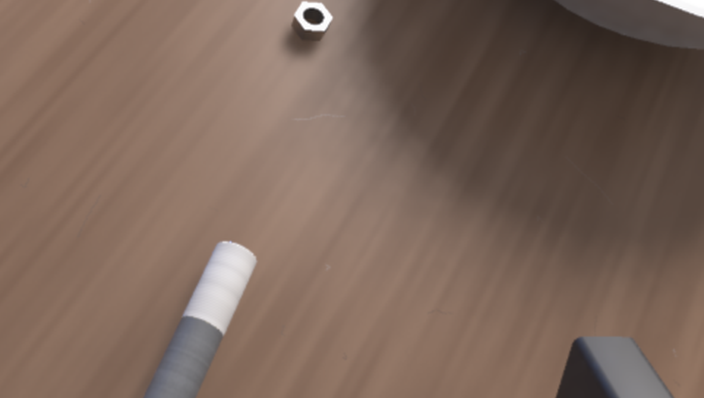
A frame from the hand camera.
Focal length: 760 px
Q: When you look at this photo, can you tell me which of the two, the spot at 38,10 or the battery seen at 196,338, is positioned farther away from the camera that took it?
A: spot at 38,10
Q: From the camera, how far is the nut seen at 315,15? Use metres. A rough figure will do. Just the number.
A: 0.22
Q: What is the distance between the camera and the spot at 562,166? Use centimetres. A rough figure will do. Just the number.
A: 23
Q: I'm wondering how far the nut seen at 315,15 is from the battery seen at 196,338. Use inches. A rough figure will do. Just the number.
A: 4
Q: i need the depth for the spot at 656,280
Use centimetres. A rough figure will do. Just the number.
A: 22
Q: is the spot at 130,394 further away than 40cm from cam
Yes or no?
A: No
